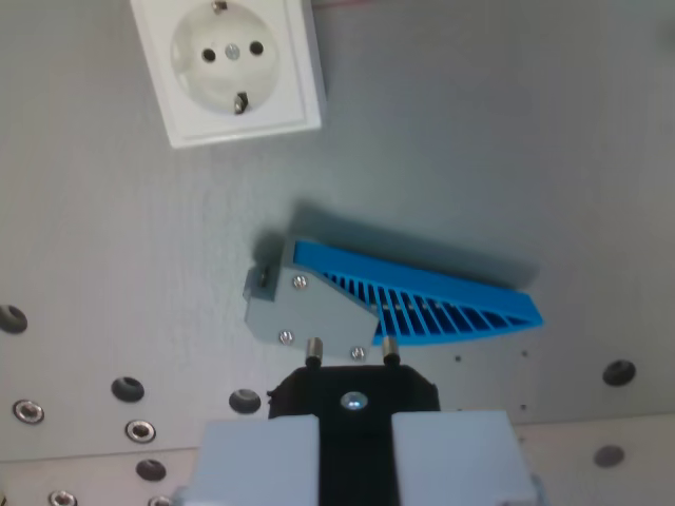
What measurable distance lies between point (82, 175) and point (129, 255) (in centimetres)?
4.6

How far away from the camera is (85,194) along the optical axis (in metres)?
0.313

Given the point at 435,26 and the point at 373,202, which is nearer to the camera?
the point at 435,26

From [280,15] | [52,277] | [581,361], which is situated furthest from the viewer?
[581,361]

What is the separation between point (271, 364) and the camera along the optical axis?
1.177 feet

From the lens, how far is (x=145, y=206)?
0.316 m

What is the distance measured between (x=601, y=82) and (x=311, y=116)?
5.42 inches

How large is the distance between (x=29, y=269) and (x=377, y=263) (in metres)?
0.179

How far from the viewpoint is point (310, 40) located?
25.1 cm

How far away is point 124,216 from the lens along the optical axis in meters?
0.319

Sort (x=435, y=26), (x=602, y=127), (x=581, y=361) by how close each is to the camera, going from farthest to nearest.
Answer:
(x=581, y=361) → (x=602, y=127) → (x=435, y=26)

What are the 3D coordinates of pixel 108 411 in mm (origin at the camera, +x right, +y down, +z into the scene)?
(-135, 89, 374)

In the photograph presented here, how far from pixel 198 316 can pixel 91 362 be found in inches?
2.71

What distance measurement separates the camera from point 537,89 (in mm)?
291

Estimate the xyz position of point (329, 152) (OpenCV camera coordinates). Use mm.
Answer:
(-5, -51, 304)

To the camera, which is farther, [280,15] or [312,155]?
[312,155]

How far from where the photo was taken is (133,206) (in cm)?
31.6

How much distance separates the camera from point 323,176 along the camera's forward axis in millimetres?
309

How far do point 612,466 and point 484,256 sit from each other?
0.170m

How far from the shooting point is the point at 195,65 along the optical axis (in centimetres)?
25.0

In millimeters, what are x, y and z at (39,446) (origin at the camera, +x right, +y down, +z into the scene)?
(-180, 112, 386)

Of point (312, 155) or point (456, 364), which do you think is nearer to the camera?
point (312, 155)

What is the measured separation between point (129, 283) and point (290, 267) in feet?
0.327
